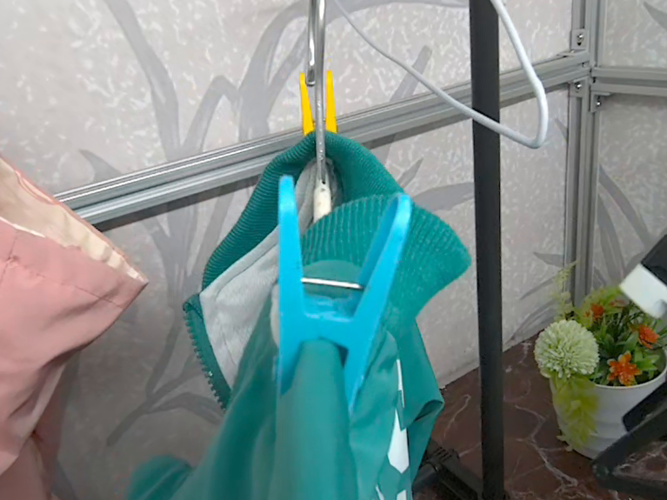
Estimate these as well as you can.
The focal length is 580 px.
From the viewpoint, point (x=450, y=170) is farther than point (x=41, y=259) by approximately 57.0 cm.
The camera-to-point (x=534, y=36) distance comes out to 81.9 cm.
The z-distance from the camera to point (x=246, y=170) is 60.5 cm.
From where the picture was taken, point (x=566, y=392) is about 63.5 cm away.
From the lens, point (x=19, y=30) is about 50.5 cm away.
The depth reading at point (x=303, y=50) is 65.0 cm.
